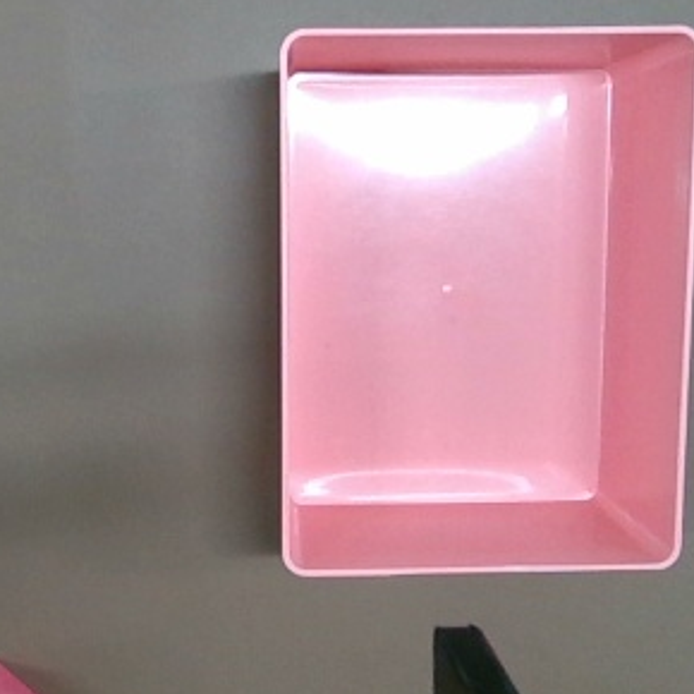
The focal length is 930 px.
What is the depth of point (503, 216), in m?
0.632
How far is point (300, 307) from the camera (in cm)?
64.0
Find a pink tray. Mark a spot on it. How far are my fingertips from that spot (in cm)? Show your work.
Where the fingertips would meet: pixel (162, 642), depth ≈ 16.4 cm
Pink tray: pixel (491, 183), depth ≈ 62.9 cm
Ahead = object depth − fingertip depth = 62.9 − 16.4 = 46.5 cm
Right of the fingertips ≈ 19.3 cm
Down from the fingertips ≈ -14.3 cm
Total distance = √(ahead² + right² + down²) = √(46.5² + 19.3² + (-14.3)²) = 52.3 cm
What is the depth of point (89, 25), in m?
0.619
